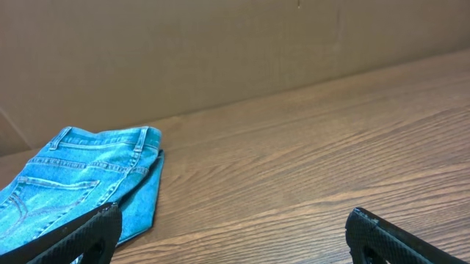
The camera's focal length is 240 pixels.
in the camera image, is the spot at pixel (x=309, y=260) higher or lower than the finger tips In the camera image, the spot at pixel (x=309, y=260) appears lower than the finger tips.
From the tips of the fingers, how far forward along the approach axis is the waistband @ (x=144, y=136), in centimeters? The axial distance from the jaws to the waistband @ (x=144, y=136) is 29.2 centimeters.
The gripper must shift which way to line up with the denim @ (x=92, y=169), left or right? Relative to my fingers, the denim @ (x=92, y=169) is on my left.
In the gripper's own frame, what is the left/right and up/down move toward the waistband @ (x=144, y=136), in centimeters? To center the waistband @ (x=144, y=136) on the tool axis, the gripper moves 15.7 centimeters to the left and 11.2 centimeters down.
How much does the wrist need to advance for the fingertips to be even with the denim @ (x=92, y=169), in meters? The fingertips would draw level with the denim @ (x=92, y=169) after a forward move of 0.239 meters.
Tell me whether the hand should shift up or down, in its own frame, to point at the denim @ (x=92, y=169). In gripper coordinates, the vertical direction toward the denim @ (x=92, y=169) is down.
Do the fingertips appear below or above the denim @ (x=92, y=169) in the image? In the image, the fingertips are below the denim @ (x=92, y=169).
